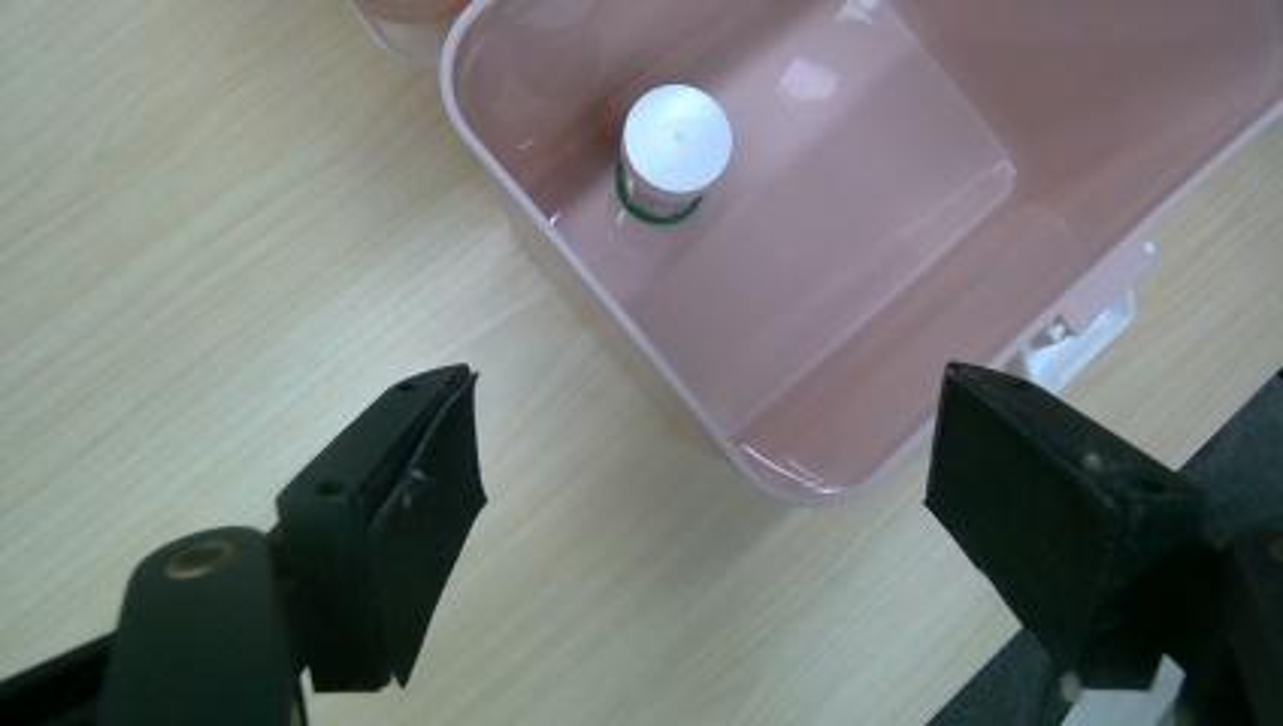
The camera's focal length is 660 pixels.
Prompt: I need the width of the bottle. Use millimeters. Roughly is fine.
Response: I'd say 38 millimeters.

Prompt: How far into the scene is the bottle, counting from the camera in millimeters? Roughly is fine.
Response: Depth: 237 millimeters.

Prompt: What's the overall length of the bottle in millimeters? Roughly is fine.
Response: 58 millimeters.

